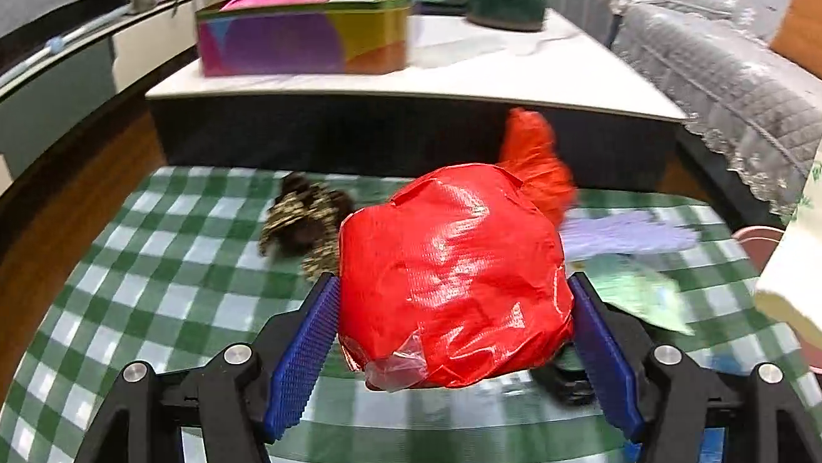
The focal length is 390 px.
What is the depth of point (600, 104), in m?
0.347
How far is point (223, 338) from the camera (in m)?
0.220
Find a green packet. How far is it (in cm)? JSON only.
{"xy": [630, 286], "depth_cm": 25.2}
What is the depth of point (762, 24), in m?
1.241
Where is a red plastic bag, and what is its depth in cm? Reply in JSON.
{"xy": [453, 274], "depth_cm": 10.3}
